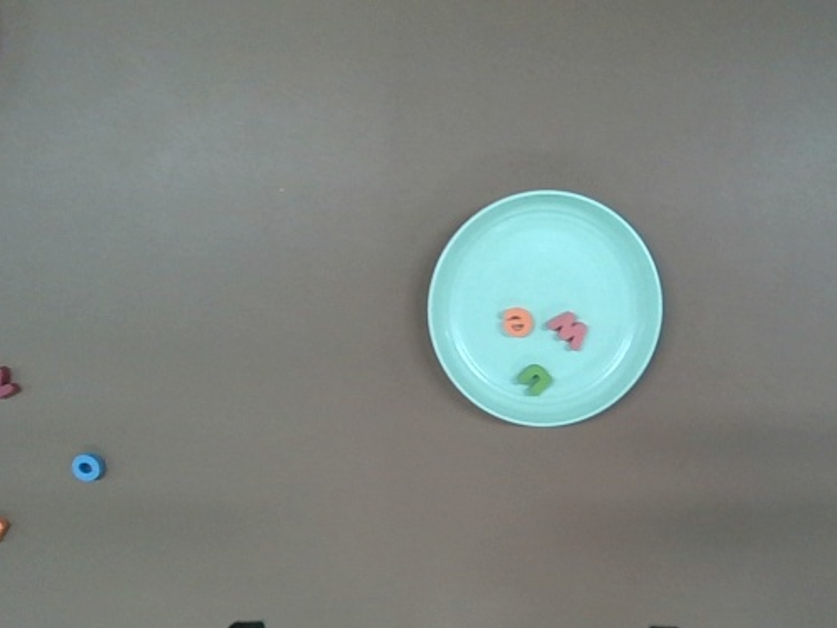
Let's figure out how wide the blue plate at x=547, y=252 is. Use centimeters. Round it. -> 20 centimeters
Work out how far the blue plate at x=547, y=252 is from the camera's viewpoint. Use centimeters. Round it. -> 56 centimeters
